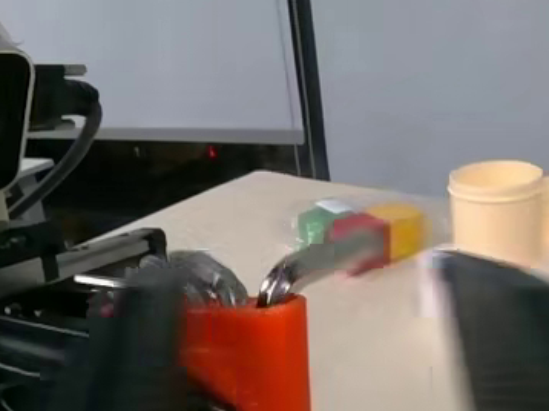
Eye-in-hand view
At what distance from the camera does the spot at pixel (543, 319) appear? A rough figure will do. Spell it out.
seven centimetres
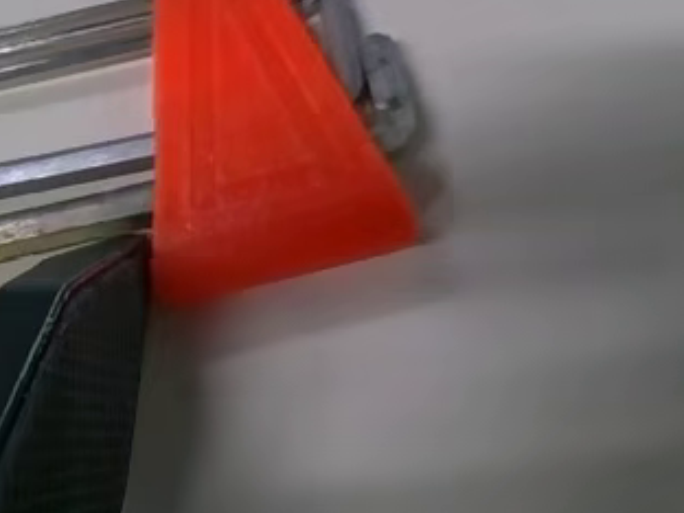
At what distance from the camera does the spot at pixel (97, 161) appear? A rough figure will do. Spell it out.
ten centimetres
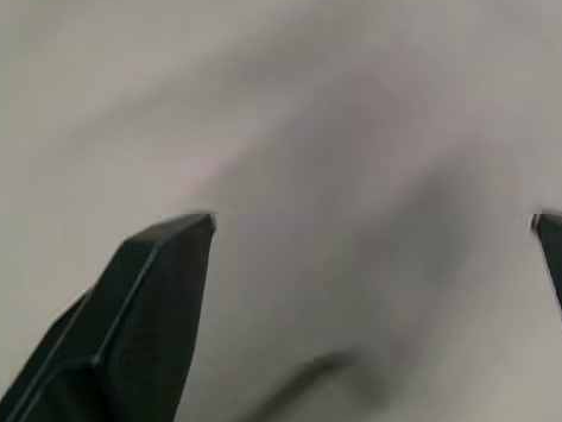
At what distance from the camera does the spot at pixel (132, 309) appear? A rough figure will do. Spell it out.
six centimetres
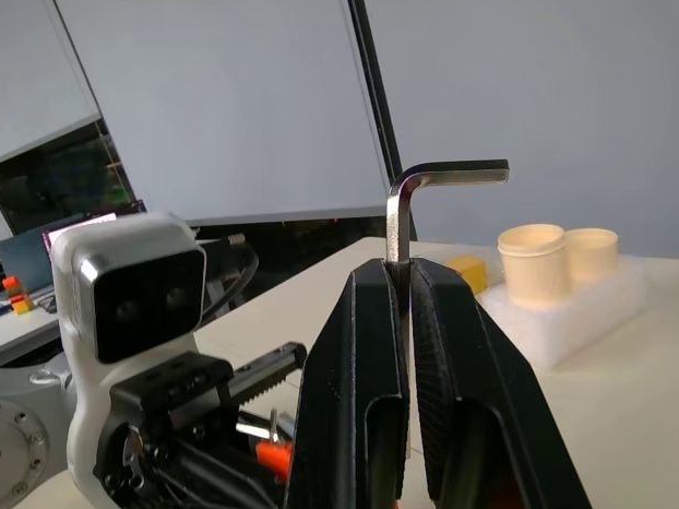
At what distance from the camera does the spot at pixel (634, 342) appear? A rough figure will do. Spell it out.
thirty-seven centimetres
